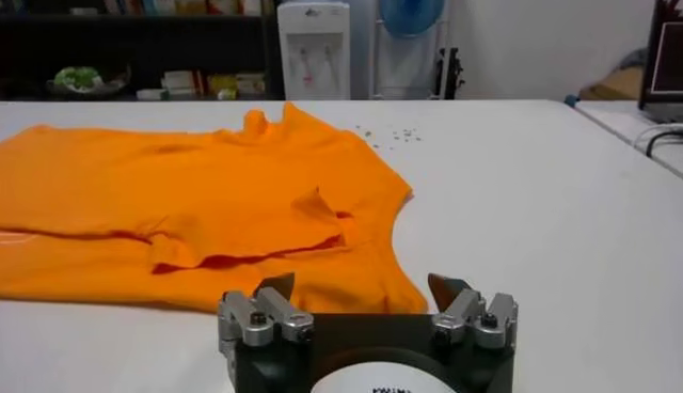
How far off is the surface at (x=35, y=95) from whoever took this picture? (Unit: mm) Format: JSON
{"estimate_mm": 1770}
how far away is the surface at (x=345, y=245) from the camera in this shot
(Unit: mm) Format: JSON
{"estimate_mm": 288}
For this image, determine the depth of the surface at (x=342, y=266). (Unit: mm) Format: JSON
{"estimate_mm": 263}
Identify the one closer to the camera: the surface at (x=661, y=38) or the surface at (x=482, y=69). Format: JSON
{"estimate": "surface at (x=661, y=38)"}
